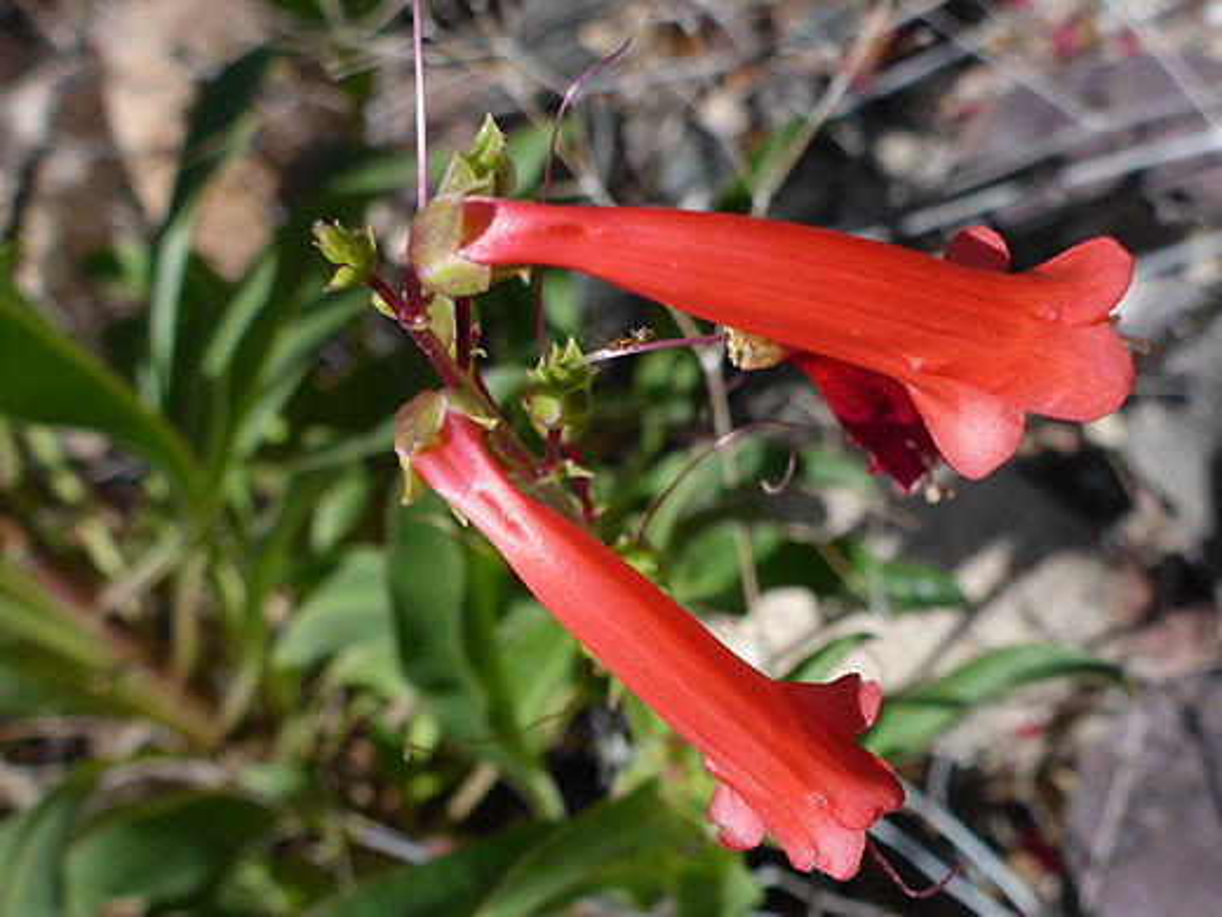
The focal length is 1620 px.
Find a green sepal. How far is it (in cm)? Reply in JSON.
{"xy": [428, 429], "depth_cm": 6.7}
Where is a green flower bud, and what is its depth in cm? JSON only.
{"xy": [560, 393], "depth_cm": 6.9}
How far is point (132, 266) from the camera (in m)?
0.139
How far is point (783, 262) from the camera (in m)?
0.064
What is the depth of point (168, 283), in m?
0.114
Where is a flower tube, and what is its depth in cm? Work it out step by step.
Position in the image: (840, 304)
Endpoints: (417, 219), (1129, 367)
Apparent size = √((1129 − 417)² + (367 − 219)²) = 727 px
Physical size ≈ 2.9 cm
Depth = focal length × physical size ÷ apparent size = 1620 × 2.9 ÷ 727 = 6.5 cm
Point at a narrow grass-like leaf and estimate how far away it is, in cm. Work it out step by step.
Position in the image: (189, 191)
Endpoints: (160, 393), (245, 55)
Apparent size = √((245 − 160)² + (393 − 55)²) = 349 px
Physical size ≈ 2.5 cm
Depth = focal length × physical size ÷ apparent size = 1620 × 2.5 ÷ 349 = 11.6 cm
